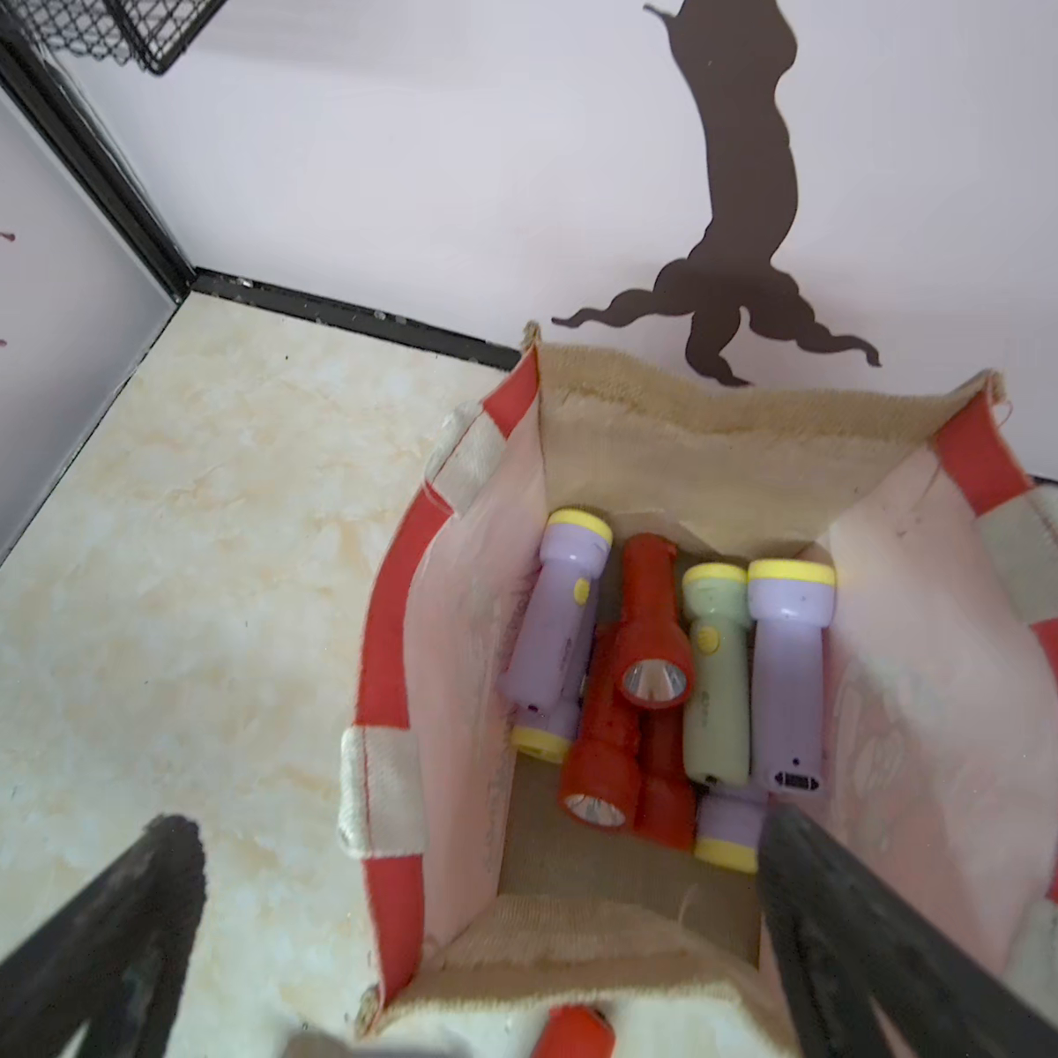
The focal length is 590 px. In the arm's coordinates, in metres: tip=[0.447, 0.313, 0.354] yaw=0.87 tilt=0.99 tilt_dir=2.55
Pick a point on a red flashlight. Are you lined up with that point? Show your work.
Red flashlight: at (651, 648)
Going straight down, the gripper lands at: (562, 867)
Offset right in the image: about 0.060 m
Offset up in the image: about 0.103 m
Image right, in the arm's axes = (cos(yaw), sin(yaw)) = (cos(0.87), sin(0.87)) = (0.645, 0.764)
Image up, in the arm's axes = (-sin(yaw), cos(yaw)) = (-0.764, 0.645)
Move = offset right * image right + offset up * image up = 0.060 * (0.645, 0.764) + 0.103 * (-0.764, 0.645) = (-0.040, 0.112) m
Goal = tip + move = (0.447, 0.313) + (-0.040, 0.112) = (0.407, 0.425) m
Distance to move = sqrt((-0.040)^2 + 0.112^2) = 0.119 m
Lined up (within 0.02 m)? 0.119 >= 0.02, so no
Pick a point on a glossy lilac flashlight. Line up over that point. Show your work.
Glossy lilac flashlight: at (792, 589)
Going straight down, the gripper lands at: (562, 867)
Offset right in the image: about 0.142 m
Offset up in the image: about 0.131 m
Image right, in the arm's axes = (cos(yaw), sin(yaw)) = (cos(0.87), sin(0.87)) = (0.645, 0.764)
Image up, in the arm's axes = (-sin(yaw), cos(yaw)) = (-0.764, 0.645)
Move = offset right * image right + offset up * image up = 0.142 * (0.645, 0.764) + 0.131 * (-0.764, 0.645) = (-0.008, 0.193) m
Goal = tip + move = (0.447, 0.313) + (-0.008, 0.193) = (0.439, 0.506) m
Distance to move = sqrt((-0.008)^2 + 0.193^2) = 0.193 m
Already lined up (within 0.02 m)? 0.193 >= 0.02, so no
